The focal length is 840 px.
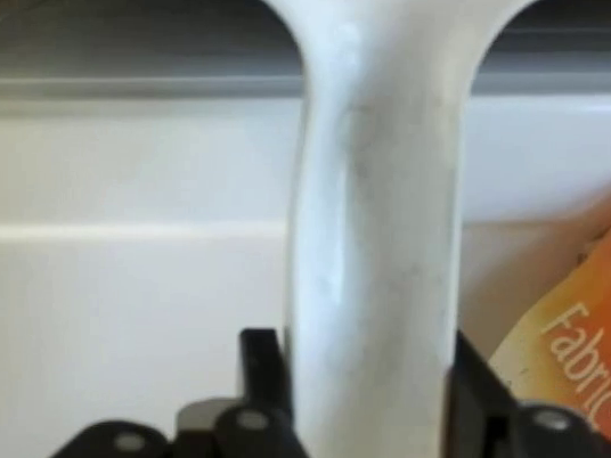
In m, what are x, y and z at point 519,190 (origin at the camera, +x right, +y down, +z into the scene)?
(0.063, -0.011, 0.265)

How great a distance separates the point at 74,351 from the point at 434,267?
0.144 meters

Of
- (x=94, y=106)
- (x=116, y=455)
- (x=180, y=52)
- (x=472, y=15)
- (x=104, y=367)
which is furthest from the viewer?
(x=180, y=52)

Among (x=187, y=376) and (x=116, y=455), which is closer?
(x=116, y=455)

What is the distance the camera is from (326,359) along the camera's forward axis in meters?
0.166

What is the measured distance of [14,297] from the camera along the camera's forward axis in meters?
0.253

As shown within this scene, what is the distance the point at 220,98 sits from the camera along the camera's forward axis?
0.248 m

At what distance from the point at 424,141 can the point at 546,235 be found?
123 mm

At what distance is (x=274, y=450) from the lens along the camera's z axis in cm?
11.7

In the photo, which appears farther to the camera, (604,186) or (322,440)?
(604,186)

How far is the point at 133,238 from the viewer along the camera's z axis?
252 mm

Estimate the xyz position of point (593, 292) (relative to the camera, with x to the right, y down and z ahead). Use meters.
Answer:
(0.077, 0.018, 0.238)

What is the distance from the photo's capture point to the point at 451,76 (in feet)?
0.531

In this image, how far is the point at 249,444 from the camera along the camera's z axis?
0.118 m

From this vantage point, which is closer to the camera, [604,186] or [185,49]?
[604,186]

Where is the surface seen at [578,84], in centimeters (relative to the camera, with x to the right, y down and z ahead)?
(8.2, -4.3, 27.3)

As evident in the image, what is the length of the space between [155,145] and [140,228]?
2.6 centimetres

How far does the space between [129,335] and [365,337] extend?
120mm

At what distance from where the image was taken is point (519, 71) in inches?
11.04

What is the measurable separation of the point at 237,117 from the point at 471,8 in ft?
0.316

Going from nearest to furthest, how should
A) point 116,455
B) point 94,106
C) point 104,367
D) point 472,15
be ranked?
point 116,455 < point 472,15 < point 94,106 < point 104,367

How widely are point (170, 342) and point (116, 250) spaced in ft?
0.119

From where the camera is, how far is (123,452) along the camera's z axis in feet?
0.366
